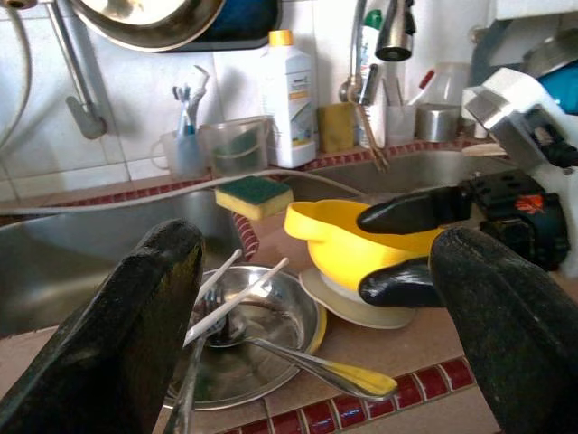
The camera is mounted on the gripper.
From where the picture was taken, the spot at pixel x=452, y=231 is about 9.8 cm away.
The spot at pixel x=498, y=93 and the spot at pixel x=282, y=53 differ in depth, and the closer of them is the spot at pixel x=498, y=93.
Of the spot at pixel x=277, y=414 and the spot at pixel x=100, y=89, the one sitting further away is the spot at pixel x=100, y=89.
